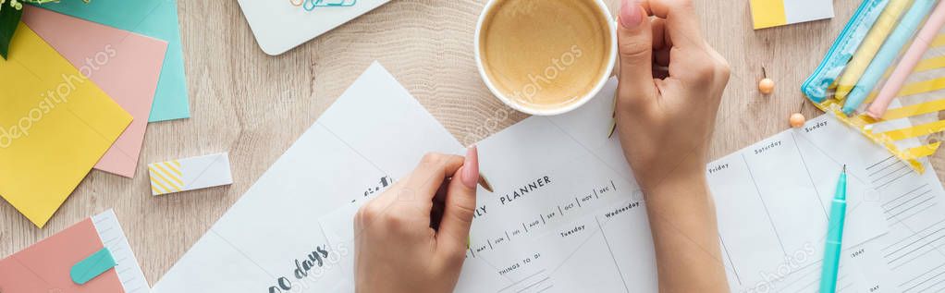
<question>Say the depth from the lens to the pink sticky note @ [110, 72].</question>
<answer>About 20.0in from the camera.</answer>
